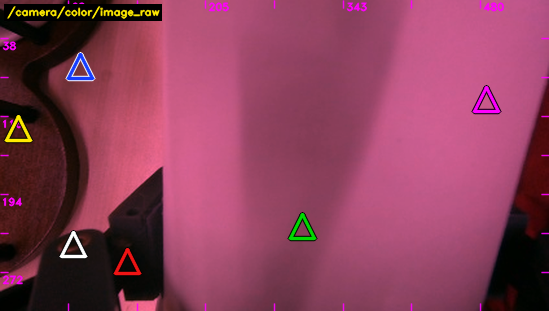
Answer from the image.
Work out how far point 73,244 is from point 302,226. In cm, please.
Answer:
5.4 centimeters
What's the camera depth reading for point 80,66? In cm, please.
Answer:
14.6 centimeters
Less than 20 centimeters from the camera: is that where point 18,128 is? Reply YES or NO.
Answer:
YES
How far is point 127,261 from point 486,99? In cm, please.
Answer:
8.8 centimeters
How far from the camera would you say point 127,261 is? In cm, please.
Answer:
7.2 centimeters
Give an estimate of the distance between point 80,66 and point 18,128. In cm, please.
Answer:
4.2 centimeters
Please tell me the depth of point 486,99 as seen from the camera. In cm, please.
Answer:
5.2 centimeters
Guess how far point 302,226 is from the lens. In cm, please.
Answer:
5.8 centimeters
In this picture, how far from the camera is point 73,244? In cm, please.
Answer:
6.6 centimeters
